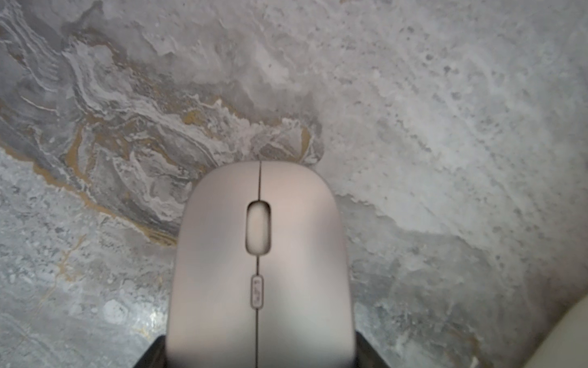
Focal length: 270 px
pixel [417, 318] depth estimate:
12.4 centimetres.
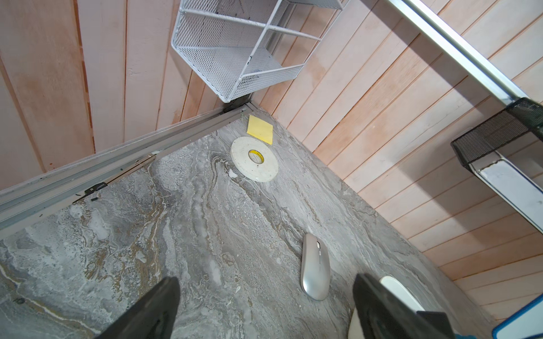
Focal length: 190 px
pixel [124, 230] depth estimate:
23.7 centimetres.
